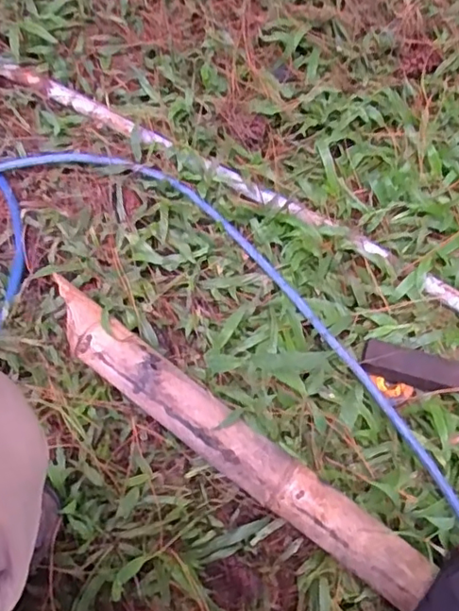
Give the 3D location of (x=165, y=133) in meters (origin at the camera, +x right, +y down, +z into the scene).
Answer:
(-0.080, -0.216, 0.761)

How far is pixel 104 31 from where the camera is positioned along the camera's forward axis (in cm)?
82.9

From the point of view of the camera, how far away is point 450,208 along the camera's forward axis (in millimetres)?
692

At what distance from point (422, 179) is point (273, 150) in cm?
18.6

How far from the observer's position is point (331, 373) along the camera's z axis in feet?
2.001

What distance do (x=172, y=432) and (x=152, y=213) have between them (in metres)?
0.261

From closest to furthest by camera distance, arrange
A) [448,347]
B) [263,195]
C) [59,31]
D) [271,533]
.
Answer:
[271,533] → [448,347] → [263,195] → [59,31]

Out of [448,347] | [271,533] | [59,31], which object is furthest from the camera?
[59,31]

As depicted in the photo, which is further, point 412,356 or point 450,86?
point 450,86

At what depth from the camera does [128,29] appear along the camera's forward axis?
82.9 centimetres

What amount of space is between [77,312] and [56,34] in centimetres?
44.4

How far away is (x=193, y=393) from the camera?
23.44 inches

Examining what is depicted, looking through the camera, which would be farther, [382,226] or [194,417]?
[382,226]

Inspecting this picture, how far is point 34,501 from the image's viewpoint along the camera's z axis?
28.5 cm

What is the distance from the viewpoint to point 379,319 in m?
0.648

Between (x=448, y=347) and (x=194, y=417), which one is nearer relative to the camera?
(x=194, y=417)

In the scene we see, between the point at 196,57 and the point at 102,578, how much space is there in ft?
2.083

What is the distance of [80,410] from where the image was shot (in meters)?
0.614

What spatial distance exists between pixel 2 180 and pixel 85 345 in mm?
266

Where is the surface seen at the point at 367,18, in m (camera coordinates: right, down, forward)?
(0.187, -0.385, 0.807)

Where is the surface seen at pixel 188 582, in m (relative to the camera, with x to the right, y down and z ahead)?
(-0.041, 0.275, 0.566)

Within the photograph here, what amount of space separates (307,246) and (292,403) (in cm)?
17.7

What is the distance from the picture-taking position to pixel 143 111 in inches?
30.71
